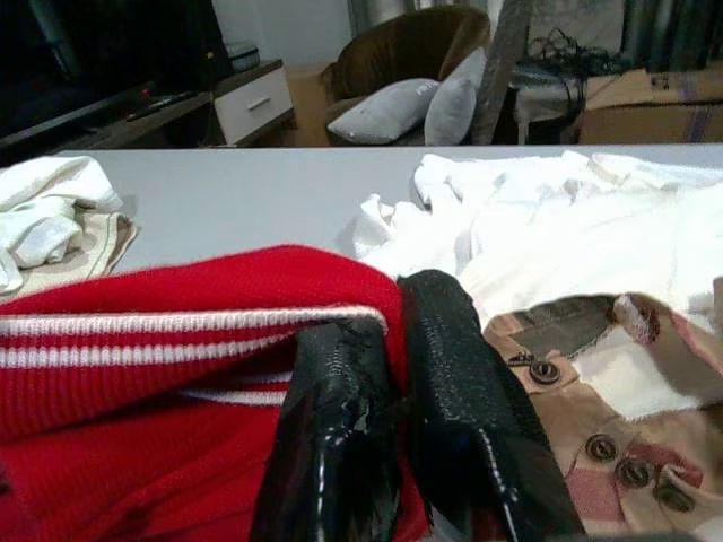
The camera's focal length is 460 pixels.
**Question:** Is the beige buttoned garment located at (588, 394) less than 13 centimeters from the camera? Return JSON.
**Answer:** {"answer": false}

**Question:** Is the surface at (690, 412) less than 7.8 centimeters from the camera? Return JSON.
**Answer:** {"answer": false}

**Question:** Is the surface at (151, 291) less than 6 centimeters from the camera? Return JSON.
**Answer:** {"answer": false}

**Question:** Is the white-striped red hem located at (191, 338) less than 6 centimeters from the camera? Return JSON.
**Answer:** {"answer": false}

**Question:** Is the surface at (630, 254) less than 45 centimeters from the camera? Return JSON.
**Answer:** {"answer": true}

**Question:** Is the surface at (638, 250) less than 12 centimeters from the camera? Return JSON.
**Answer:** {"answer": false}

